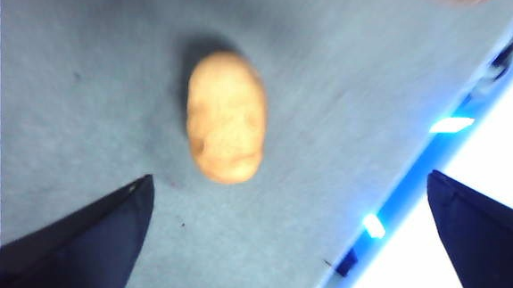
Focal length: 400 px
Input: If this photo were cropped to just its left half, would most of the blue-lit strip survive the crop?
Output: no
Input: If the potato were turned to face away from the blue-lit strip, which way would it face in the image, right or left?
Output: left
Input: If the photo is revealed on screen with a downward wipe, which of the potato or the blue-lit strip shows up first?
Output: the potato
Input: If the robot collected items in top-down order as shown in the photo, which of the blue-lit strip or the potato would be collected earlier?
Output: the potato
